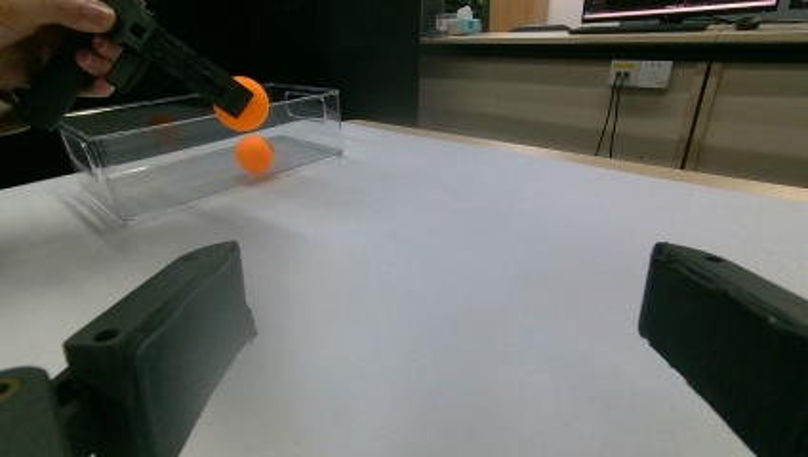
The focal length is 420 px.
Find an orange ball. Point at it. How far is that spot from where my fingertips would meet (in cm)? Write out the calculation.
Where the fingertips would meet: pixel (436, 252), depth: about 11.2 cm
Orange ball: pixel (254, 147), depth: about 41.6 cm
Ahead = object depth - fingertip depth = 41.6 - 11.2 = 30.4 cm
Right of the fingertips: about -15.8 cm
Down from the fingertips: about -8.7 cm
Straight-line distance = sqrt(ahead^2 + right^2 + down^2) = sqrt(30.4^2 + (-15.8)^2 + (-8.7)^2) = 35.3 cm
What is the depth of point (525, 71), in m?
1.552
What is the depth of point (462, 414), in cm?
17.2
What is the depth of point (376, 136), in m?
0.574
